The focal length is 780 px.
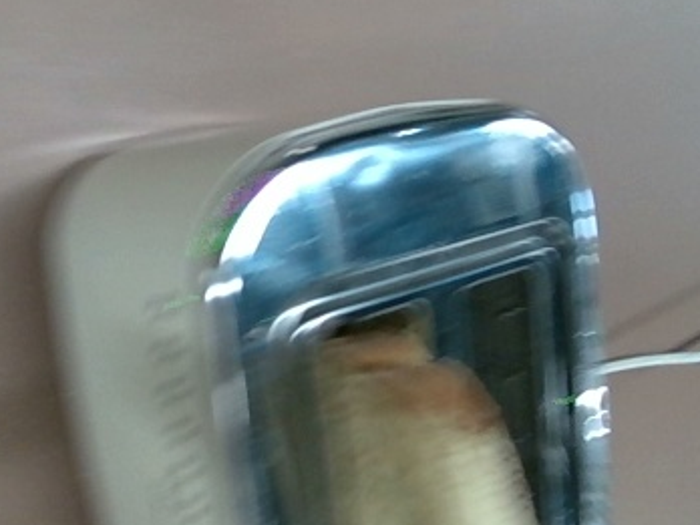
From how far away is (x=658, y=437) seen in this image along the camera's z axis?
64.5cm

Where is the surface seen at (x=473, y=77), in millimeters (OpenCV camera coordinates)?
(75, -114, 492)

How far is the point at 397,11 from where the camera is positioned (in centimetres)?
45.3

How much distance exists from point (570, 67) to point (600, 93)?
0.036m

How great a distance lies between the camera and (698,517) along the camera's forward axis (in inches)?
27.20

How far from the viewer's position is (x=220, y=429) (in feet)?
0.691

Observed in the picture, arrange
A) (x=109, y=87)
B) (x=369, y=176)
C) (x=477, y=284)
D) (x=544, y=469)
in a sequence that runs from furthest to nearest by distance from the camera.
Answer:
(x=109, y=87)
(x=544, y=469)
(x=477, y=284)
(x=369, y=176)

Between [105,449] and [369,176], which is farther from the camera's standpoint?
[105,449]

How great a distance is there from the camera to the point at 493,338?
0.269 meters

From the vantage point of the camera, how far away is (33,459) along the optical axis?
349 millimetres

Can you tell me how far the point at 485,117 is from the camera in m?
0.255

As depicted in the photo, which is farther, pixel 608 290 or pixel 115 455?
pixel 608 290

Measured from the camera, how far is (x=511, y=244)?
0.259 m

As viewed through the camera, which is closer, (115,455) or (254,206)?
(254,206)

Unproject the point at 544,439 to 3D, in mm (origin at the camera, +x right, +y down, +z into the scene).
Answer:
(69, 64, 287)

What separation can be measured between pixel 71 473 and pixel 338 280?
21.3 cm

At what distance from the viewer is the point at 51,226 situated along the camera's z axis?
0.343 meters

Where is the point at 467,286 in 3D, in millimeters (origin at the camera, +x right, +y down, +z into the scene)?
(37, 8, 252)

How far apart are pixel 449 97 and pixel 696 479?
16.49 inches

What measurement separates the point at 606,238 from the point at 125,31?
376mm

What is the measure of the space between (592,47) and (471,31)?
11.2cm

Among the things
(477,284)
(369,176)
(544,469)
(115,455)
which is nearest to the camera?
(369,176)

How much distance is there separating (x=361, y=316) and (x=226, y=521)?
0.232 ft
